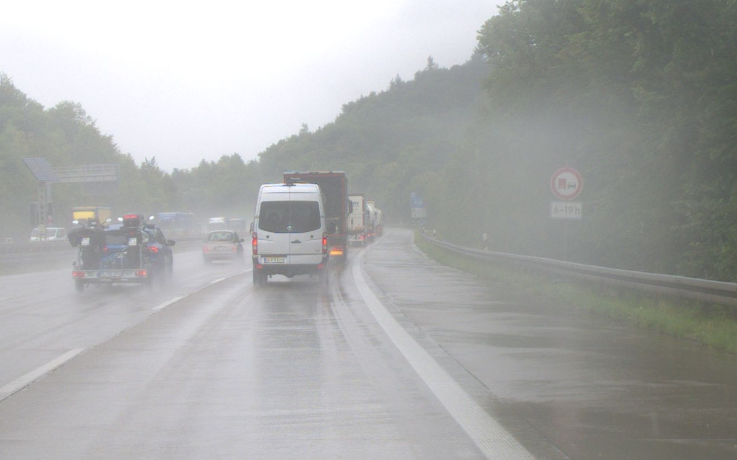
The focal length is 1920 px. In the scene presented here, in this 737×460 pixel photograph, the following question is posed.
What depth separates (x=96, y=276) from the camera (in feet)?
141

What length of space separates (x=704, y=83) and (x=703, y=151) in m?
1.56

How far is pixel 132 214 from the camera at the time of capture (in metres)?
44.6

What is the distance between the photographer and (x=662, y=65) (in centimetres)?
4414

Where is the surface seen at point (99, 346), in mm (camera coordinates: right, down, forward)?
(-3228, 1397, 22964)

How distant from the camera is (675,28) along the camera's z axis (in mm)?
44652

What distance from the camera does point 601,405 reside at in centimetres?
4446

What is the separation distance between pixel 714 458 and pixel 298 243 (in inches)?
459

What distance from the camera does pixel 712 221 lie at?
4408 cm

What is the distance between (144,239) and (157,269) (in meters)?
0.84

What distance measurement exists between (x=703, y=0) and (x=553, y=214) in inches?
258

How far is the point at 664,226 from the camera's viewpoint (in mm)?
44287

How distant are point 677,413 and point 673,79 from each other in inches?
372

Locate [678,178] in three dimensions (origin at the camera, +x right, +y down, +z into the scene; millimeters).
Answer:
(7868, -1304, 49140)

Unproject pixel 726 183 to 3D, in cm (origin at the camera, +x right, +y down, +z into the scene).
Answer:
(813, -104, 4407)

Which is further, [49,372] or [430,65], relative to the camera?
[430,65]

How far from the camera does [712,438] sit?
145 feet

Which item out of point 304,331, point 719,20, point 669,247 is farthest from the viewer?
point 669,247

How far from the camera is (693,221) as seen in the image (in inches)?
1884

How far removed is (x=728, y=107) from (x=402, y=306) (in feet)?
29.1

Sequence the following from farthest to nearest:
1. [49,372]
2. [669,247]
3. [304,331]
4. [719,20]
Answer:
[669,247] > [304,331] > [719,20] > [49,372]

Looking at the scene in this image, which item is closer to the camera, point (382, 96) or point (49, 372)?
point (49, 372)

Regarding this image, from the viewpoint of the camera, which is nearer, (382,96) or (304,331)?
(382,96)
